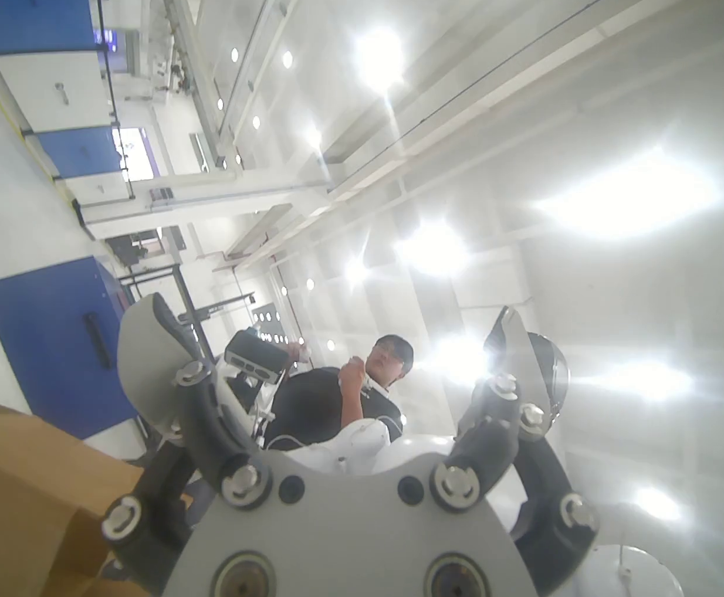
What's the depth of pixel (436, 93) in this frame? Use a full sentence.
Seen from the camera, pixel (436, 93) lies at a depth of 4202 mm.

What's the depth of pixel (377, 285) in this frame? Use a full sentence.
Seen from the camera, pixel (377, 285) lies at a depth of 5791 mm.

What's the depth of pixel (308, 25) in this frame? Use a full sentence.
Seen from the camera, pixel (308, 25) lies at a depth of 4178 mm.

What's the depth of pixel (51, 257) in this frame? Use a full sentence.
Seen from the camera, pixel (51, 257) lies at a depth of 3067 mm.

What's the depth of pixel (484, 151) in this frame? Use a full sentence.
Seen from the camera, pixel (484, 151) lies at a depth of 4249 mm.

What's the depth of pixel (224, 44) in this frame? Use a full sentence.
Seen from the camera, pixel (224, 44) lies at a depth of 4932 mm.

